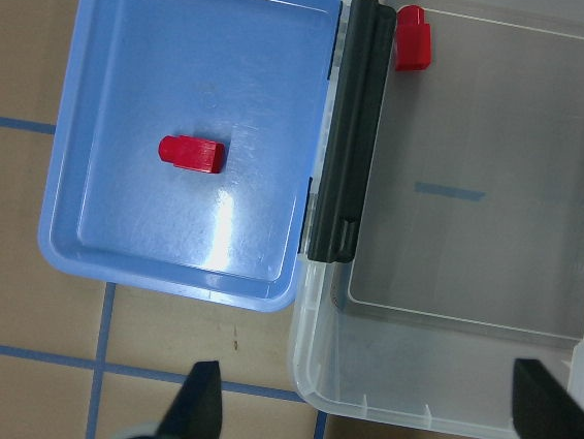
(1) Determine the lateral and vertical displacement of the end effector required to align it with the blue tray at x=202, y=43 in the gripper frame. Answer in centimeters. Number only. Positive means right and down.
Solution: -14.6, -17.5
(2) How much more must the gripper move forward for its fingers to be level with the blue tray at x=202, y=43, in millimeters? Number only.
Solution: 348
